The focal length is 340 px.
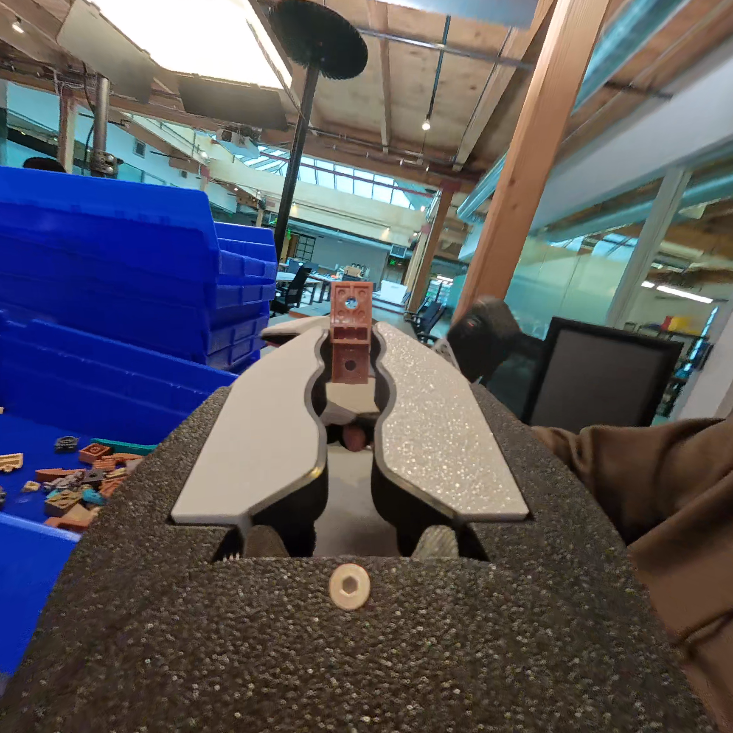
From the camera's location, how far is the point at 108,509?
63 millimetres

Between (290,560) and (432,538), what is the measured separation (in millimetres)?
24

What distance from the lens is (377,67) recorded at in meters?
3.682

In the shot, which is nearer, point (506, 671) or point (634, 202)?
point (506, 671)

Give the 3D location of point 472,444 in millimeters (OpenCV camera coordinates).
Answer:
(23, 17, 79)

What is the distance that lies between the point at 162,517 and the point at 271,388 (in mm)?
39

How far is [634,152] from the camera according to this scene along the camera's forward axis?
2.986 metres

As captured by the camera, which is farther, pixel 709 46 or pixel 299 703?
pixel 709 46

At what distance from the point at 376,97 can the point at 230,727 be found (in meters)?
5.689

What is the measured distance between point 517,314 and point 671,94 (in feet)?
7.557

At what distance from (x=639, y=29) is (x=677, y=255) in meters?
3.037

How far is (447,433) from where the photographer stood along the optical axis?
81mm

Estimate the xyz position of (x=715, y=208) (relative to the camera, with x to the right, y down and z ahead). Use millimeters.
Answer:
(3593, -1651, 3629)

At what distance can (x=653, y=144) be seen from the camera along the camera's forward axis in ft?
9.067

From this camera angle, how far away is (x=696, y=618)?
0.965 feet

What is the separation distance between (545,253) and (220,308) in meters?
4.956

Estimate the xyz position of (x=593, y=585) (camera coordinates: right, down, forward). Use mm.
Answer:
(35, 34, 56)

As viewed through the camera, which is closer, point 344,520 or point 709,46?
point 344,520

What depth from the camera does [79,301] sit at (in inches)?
13.59

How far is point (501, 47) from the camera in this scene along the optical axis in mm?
3150

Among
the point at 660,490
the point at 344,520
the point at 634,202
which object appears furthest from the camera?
the point at 634,202

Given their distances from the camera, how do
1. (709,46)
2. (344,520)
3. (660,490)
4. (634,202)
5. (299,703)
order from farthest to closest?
1. (634,202)
2. (709,46)
3. (660,490)
4. (344,520)
5. (299,703)

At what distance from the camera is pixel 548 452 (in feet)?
0.256
